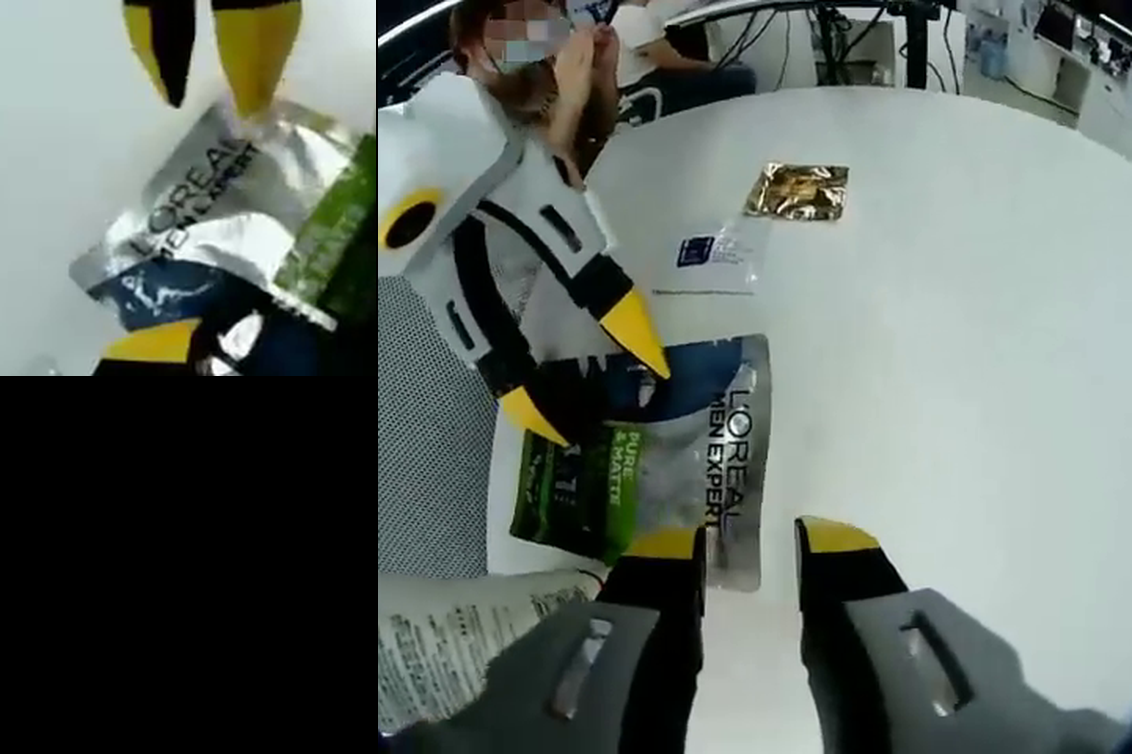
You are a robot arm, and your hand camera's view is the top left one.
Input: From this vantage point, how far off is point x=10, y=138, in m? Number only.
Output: 0.21
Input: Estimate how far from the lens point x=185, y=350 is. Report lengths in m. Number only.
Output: 0.10
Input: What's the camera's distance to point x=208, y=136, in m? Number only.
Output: 0.18
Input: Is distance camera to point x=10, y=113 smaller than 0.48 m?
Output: Yes
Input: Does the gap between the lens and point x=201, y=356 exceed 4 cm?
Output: Yes
